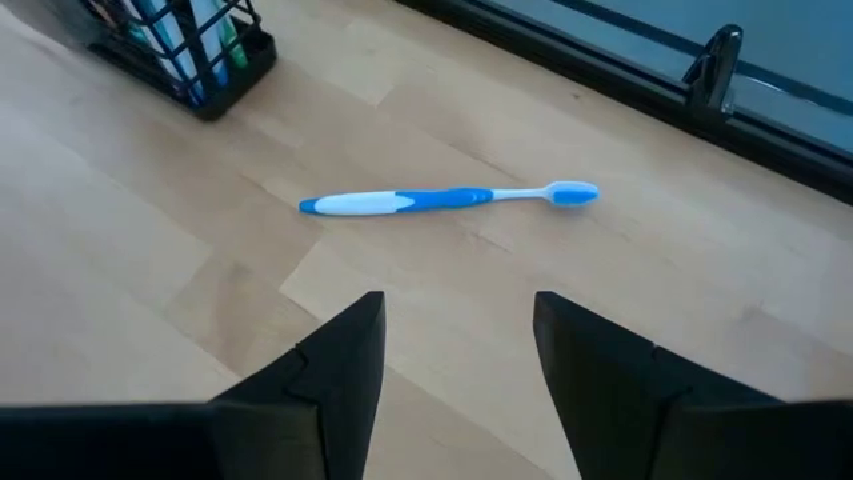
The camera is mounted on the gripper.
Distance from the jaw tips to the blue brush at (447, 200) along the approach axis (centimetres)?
15.9

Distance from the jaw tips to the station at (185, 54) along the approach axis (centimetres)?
18.9

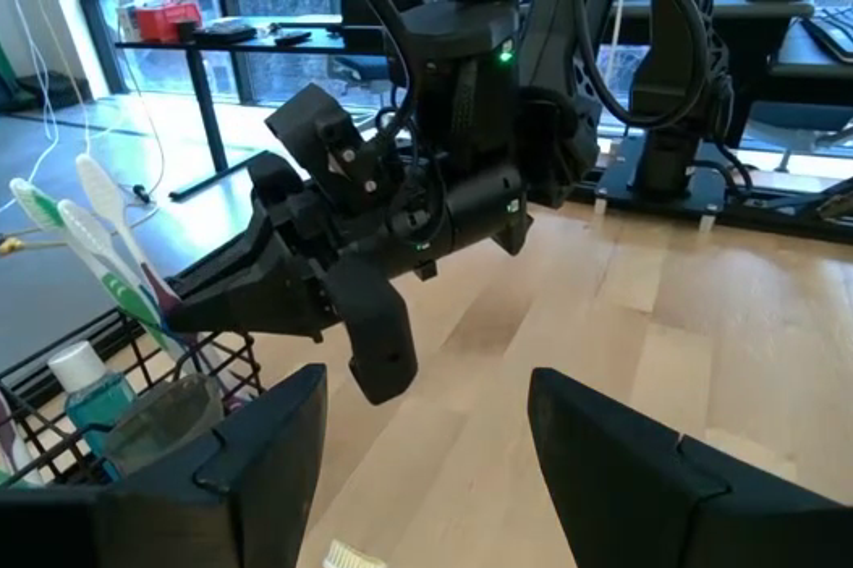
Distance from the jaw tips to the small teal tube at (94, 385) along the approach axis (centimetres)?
16.8

